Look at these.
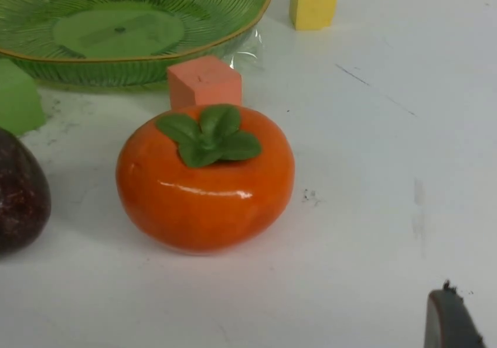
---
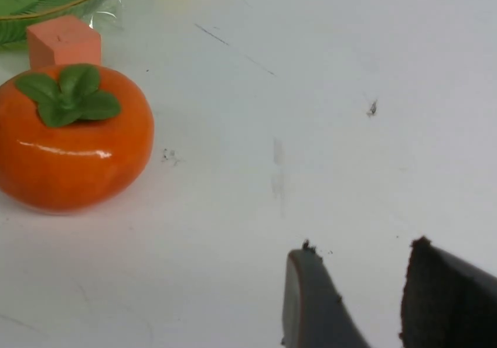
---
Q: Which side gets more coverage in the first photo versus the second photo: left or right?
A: left
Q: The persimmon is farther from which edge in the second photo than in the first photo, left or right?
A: right
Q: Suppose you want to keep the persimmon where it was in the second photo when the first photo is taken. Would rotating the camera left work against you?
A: yes
